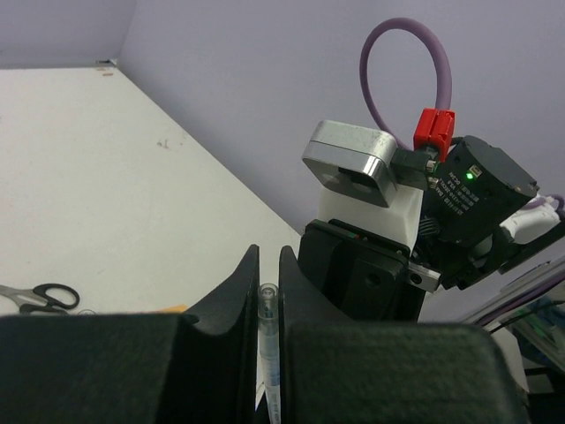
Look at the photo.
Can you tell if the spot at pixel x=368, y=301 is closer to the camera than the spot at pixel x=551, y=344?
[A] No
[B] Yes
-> [B]
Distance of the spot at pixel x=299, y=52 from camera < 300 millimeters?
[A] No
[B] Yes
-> [A]
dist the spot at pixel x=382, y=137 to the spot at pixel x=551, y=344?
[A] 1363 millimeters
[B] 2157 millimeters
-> [A]
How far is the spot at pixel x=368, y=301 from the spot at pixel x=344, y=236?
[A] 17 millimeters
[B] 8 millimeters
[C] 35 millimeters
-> [C]
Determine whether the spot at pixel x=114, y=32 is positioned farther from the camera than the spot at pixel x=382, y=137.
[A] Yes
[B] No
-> [A]
